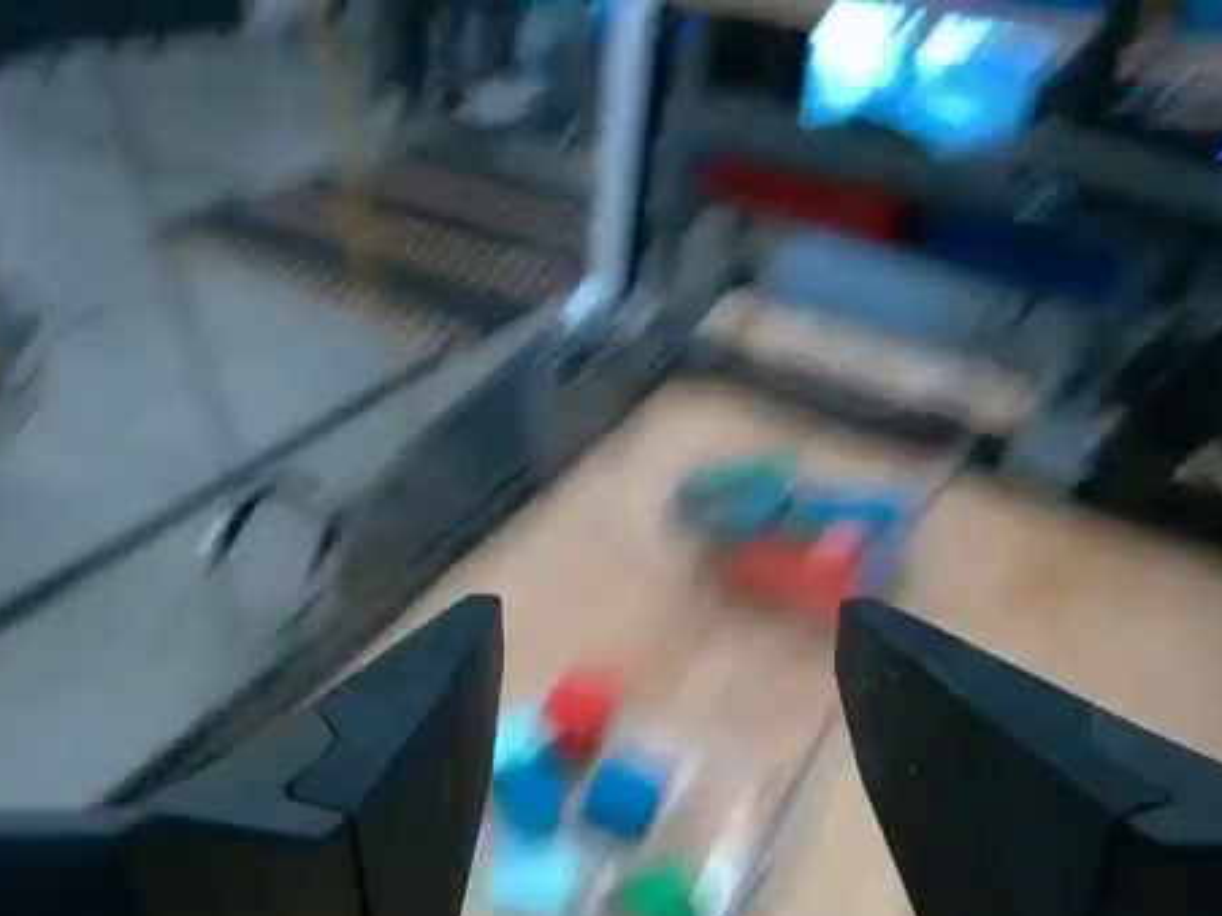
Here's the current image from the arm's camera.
Given a maximum jaw aperture of 0.01 m, is the blue block at x=624, y=795 too wide to be grasped between the jaws? (yes/no)
Yes.
Looking at the gripper camera image, is the red block at x=583, y=703 narrower than 0.06 m? (yes/no)
Yes.
Work out the camera-relative left/right, up/down and forward/back move that takes the blue block at x=624, y=795 to the spot where the red block at x=583, y=703 is. Give it in m. A rough figure will do.
0.02 m to the left, then 0.03 m up, then 0.04 m forward.
